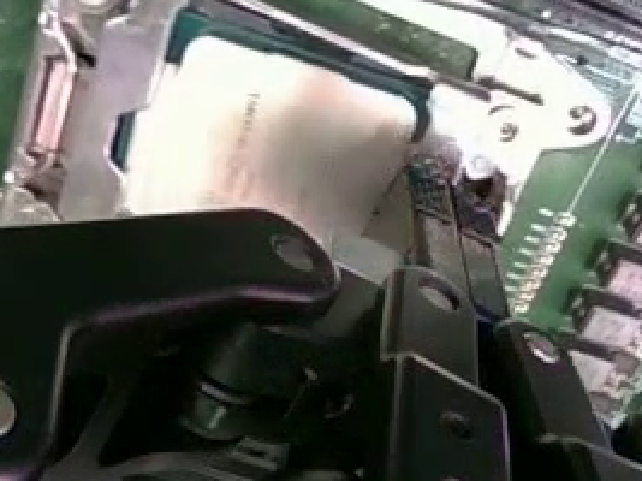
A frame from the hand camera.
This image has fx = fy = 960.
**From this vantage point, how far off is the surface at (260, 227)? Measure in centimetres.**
11.4 centimetres

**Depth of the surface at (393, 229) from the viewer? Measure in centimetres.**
14.9 centimetres

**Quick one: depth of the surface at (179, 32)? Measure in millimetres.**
152 millimetres

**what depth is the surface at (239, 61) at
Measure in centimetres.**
15.2 centimetres

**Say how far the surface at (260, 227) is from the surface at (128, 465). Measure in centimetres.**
3.1 centimetres

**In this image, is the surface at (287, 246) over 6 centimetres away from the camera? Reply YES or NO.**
YES

